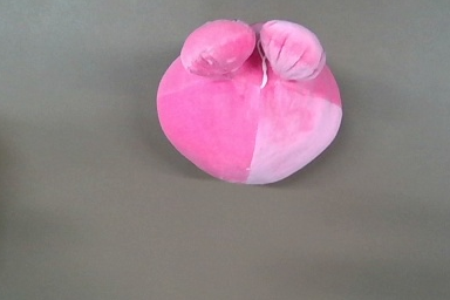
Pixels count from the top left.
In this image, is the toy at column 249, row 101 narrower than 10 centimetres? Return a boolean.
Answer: false
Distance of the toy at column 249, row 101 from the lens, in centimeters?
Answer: 38.1 centimetres
